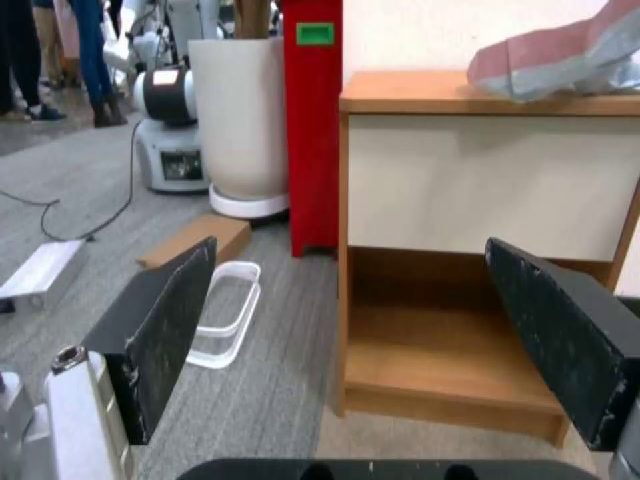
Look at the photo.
1. Is it more than 8 in from the camera to the point at column 553, row 56? Answer in JSON.
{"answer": true}
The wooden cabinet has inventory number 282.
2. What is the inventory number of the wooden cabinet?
The wooden cabinet's inventory number is 282.
3. Kindly provide the distance between the surface at column 227, row 349 and the surface at column 384, row 297. (Unit: inches) Answer in JSON.
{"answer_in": 14.7}
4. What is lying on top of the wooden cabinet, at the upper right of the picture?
It is a crumpled plastic bag or wrapper in reddish and silvery grey colours.
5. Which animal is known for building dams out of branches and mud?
Beavers are known for building dams out of branches and mud.
6. what is distance of the tabletop at column 400, row 94 to the camera
(Unit: inches) Answer in JSON.
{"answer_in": 16.3}
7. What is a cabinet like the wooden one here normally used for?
Storing things
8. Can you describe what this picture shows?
Between two dark gripper fingers, there is a wooden cabinet with a white front panel and an open shelf, with a clear plastic container, a cardboard box, robot equipment and people's legs on the grey floor beyond.
9. distance camera the surface at column 227, row 349
(Unit: inches) Answer in JSON.
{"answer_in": 29.5}
